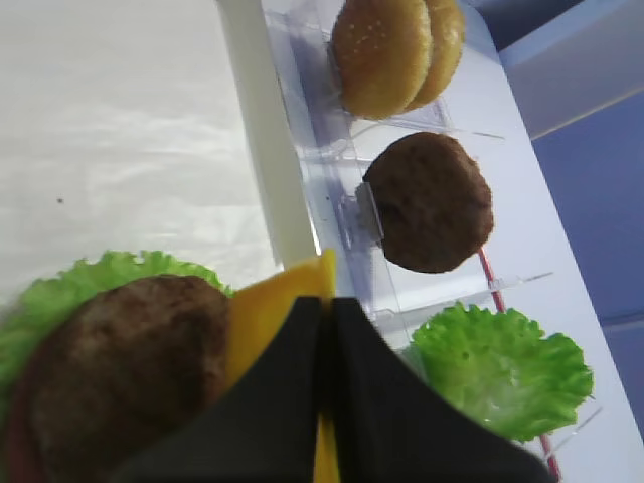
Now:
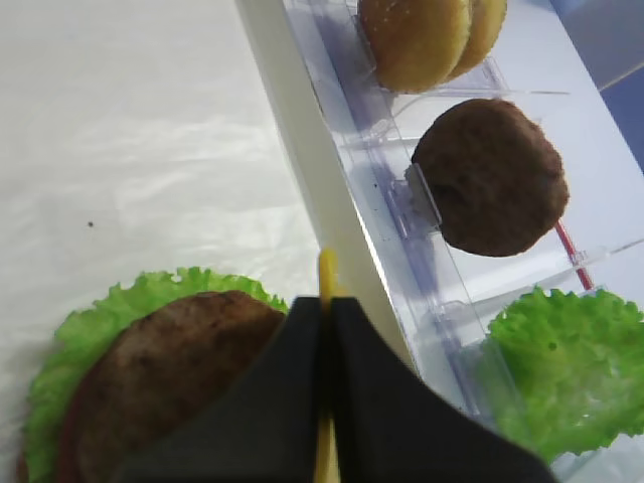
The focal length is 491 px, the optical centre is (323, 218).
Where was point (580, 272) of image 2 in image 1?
[494, 294]
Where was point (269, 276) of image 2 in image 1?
[223, 268]
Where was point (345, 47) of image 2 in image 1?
[315, 69]
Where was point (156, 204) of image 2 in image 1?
[123, 189]
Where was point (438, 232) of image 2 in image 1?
[378, 247]
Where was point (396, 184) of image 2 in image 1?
[347, 199]
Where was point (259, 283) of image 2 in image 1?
[214, 273]
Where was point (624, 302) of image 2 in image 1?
[529, 320]
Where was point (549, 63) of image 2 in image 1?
[492, 108]
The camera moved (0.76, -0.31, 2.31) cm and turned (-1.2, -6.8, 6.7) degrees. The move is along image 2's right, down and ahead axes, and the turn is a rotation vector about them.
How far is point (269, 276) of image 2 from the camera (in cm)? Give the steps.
Match in image 1: (223, 268)
Lens distortion: small
With the camera's turn undone = (223, 268) rotated by (1.2, 6.8, -6.7) degrees = (288, 265)
Disparity in x = 288 − 269 = 19 px
Pixels from centre = 288 − 323 = -35 px
Depth = (focal length × move right − pixels from centre × move ahead) / disparity = (491 × 0.76 − (-35) × 2.31) / 19 = (373.16 − (-80.85)) / 19 = 454.01 / 19 = 23.9 cm
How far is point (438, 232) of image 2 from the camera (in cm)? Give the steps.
Match in image 1: (378, 247)
Lens distortion: small
With the camera's turn undone = (378, 247) rotated by (1.2, 6.8, -6.7) degrees = (440, 227)
Disparity in y = 227 − 232 = -5 px, too small to triangulate
Depth by eye ≈ 31.9 cm
